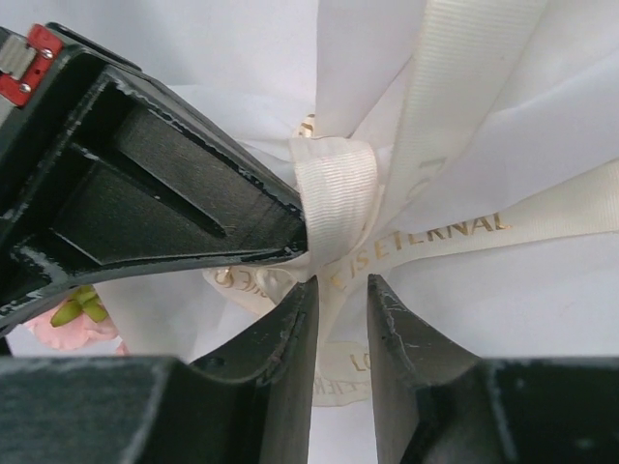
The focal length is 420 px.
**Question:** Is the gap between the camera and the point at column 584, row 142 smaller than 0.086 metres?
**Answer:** No

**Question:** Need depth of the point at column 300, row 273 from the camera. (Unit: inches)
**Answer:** 6.0

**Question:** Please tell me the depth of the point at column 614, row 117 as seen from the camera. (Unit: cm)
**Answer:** 12.1

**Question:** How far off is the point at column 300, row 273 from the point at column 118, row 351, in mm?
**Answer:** 302

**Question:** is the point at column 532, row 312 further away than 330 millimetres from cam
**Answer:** No

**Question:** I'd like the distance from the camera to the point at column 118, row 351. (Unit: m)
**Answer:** 0.387

